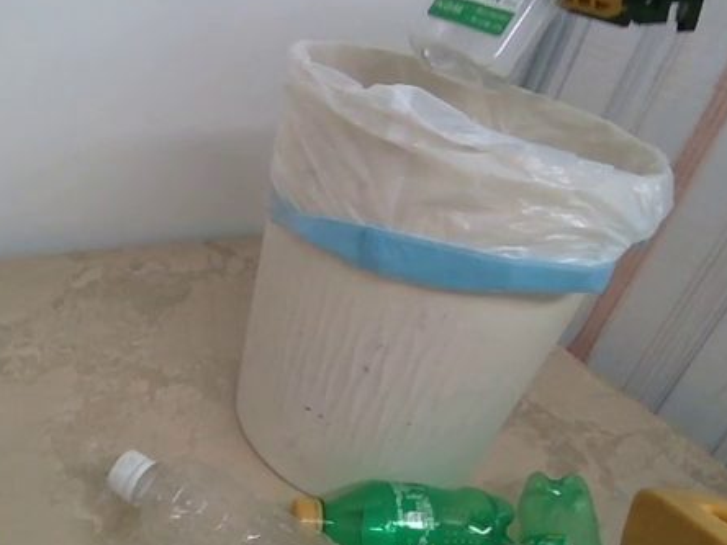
between the bin at (x=431, y=377) and the crushed green bottle, the one farther from the fingertips is the crushed green bottle.
The translation of the translucent liner bag at (x=464, y=179) that puts it where the crushed green bottle at (x=560, y=524) is, in camera coordinates, is 4 inches to the right, 9 inches down and 5 inches forward.
